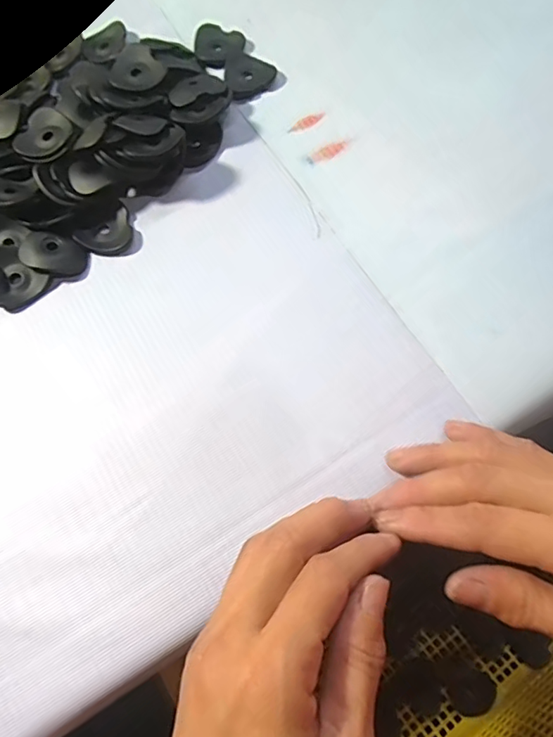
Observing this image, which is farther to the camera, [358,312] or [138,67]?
[138,67]

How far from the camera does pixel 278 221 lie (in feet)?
0.973

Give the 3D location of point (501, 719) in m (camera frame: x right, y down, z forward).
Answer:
(0.164, 0.255, 0.363)

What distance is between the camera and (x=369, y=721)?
159mm

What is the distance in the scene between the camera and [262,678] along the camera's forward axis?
0.489 feet

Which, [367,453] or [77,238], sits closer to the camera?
[367,453]

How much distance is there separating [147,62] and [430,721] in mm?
511

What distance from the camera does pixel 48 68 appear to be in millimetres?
343

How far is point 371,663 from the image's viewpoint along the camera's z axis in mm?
166

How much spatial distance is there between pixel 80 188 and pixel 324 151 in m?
0.150

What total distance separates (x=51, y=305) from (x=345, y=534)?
0.207 meters

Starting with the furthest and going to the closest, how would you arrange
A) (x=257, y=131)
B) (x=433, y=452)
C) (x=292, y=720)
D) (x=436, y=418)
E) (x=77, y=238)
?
(x=257, y=131), (x=77, y=238), (x=436, y=418), (x=433, y=452), (x=292, y=720)

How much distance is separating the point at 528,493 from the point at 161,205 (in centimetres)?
25.0

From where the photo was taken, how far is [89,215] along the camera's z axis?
0.294 m

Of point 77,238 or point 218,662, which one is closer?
point 218,662

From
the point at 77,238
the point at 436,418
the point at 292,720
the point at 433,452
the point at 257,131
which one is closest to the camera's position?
the point at 292,720

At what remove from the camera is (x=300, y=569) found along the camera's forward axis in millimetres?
179

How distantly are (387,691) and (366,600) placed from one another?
0.283 meters

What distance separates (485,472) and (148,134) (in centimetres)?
25.0

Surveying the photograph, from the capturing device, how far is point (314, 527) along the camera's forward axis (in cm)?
18.9

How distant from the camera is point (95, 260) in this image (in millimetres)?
293

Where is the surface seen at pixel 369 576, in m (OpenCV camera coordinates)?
(0.034, 0.075, 0.180)

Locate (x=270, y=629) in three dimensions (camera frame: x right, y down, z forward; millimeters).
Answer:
(-2, 84, 160)
